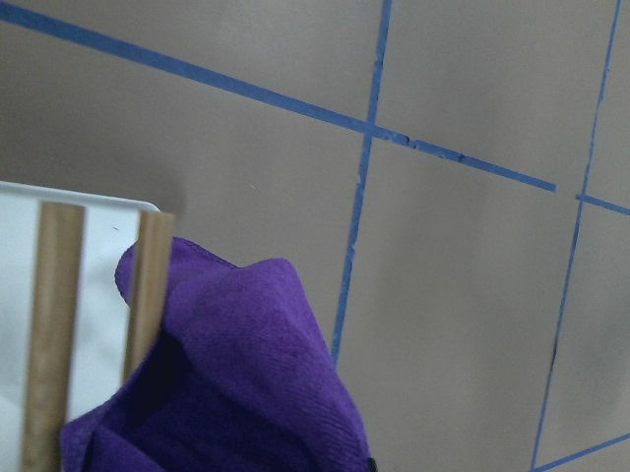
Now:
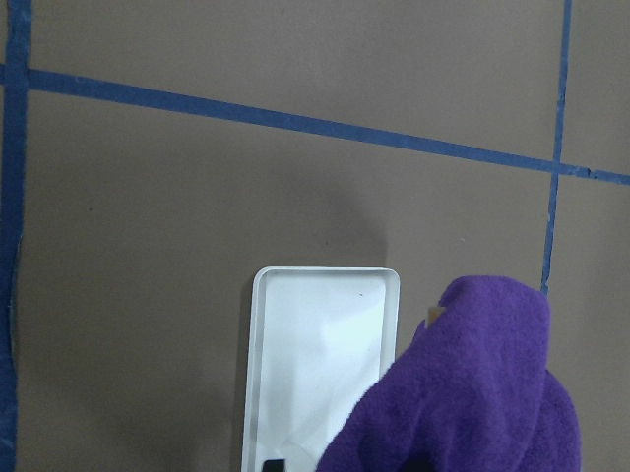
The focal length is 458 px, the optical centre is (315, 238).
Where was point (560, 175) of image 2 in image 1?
[374, 138]
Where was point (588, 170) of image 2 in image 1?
[406, 138]
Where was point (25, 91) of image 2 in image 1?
out of view
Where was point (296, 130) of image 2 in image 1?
[30, 28]
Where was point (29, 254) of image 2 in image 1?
out of view
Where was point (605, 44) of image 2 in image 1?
[434, 14]
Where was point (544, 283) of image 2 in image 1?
[351, 246]
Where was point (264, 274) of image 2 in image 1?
out of view
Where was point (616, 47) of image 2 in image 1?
[446, 20]
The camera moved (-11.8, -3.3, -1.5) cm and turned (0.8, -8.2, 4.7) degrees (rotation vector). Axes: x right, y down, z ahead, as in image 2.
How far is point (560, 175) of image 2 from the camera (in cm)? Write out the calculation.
Same point in image 1: (374, 138)
Lens distortion: small
Without the rotation = (374, 138) rotated by (-0.8, 8.2, -4.7) degrees = (434, 135)
Shift in x = 434 − 560 = -126 px
Pixels from centre = 434 − 315 = 119 px
Depth = (focal length × move right − pixels from centre × move ahead) ÷ shift = (458 × (-11.8) − 119 × (-1.5)) ÷ (-126) = (-5404.4 − (-178.5)) ÷ (-126) = -5225.9 ÷ (-126) = 41.5 cm
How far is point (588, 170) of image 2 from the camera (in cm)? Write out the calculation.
Same point in image 1: (406, 138)
Lens distortion: small
Without the rotation = (406, 138) rotated by (-0.8, 8.2, -4.7) degrees = (467, 131)
Shift in x = 467 − 588 = -121 px
Pixels from centre = 467 − 315 = 152 px
Depth = (focal length × move right − pixels from centre × move ahead) ÷ shift = (458 × (-11.8) − 152 × (-1.5)) ÷ (-121) = (-5404.4 − (-228)) ÷ (-121) = -5176.4 ÷ (-121) = 42.8 cm
